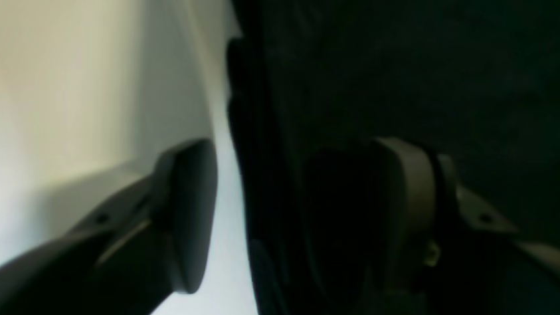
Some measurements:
Query: Which one's further back, the spot at pixel (x=402, y=21) or the spot at pixel (x=101, y=40)?
Result: spot at pixel (x=402, y=21)
Query: Where along the depth axis is the spot at pixel (x=12, y=158), counting from the camera (m)? Number only.
Result: 0.102
Query: Estimate depth: the spot at pixel (x=408, y=235). Measure in m. Number only.
Result: 0.082
Query: Judging from the image, how far is the spot at pixel (x=12, y=158) from the spot at pixel (x=152, y=133) (m)? Number only.
Result: 0.036
Query: How far do you reckon the spot at pixel (x=172, y=100) is from the spot at pixel (x=402, y=21) (m)? Number only.
Result: 0.089
Query: how about the spot at pixel (x=460, y=206), is it farther than 0.03 meters from the camera
True or false?
Result: true
Query: Need depth of the spot at pixel (x=152, y=133) from the camera. Measure in m. Number only.
Result: 0.115
